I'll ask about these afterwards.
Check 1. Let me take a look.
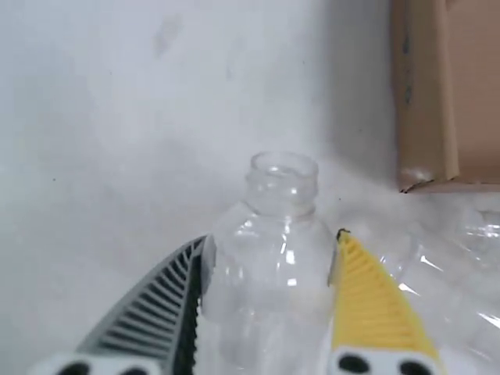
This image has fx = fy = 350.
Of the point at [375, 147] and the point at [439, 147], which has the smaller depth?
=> Pretty sure it's the point at [439, 147].
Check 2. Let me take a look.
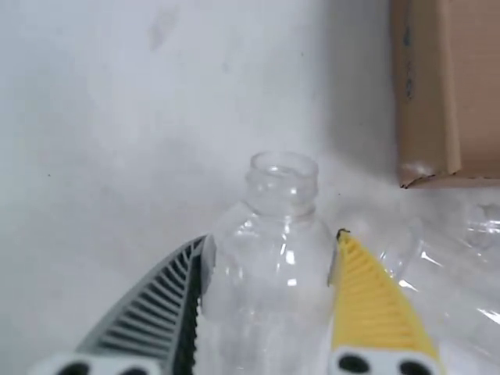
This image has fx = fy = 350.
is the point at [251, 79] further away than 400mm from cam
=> no
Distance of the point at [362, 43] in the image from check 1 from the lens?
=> Roughly 194mm.
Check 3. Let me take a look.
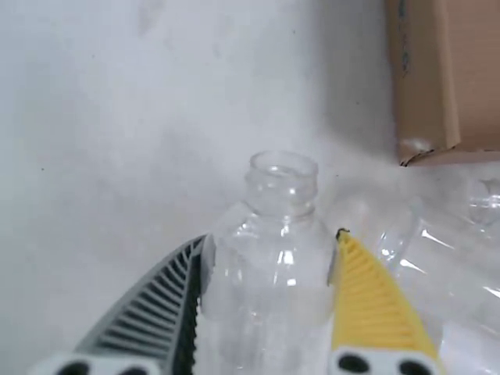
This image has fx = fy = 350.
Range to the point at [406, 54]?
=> 153mm, roughly.
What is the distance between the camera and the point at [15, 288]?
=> About 187mm.
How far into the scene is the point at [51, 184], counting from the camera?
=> Depth: 191mm.
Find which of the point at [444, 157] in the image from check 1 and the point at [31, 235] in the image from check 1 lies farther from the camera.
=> the point at [31, 235] in the image from check 1
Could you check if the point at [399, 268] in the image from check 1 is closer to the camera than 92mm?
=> no
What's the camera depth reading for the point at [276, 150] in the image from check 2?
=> Close to 186mm.
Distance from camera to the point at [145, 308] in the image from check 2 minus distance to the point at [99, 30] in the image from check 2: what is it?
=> Roughly -113mm.
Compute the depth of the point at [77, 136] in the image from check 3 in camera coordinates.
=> It's roughly 192mm from the lens.
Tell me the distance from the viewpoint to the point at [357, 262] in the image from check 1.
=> It's about 115mm away.
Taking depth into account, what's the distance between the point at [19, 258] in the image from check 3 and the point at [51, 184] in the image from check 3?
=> The distance is about 43mm.
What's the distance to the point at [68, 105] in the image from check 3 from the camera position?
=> The camera is 195mm from the point at [68, 105] in the image from check 3.
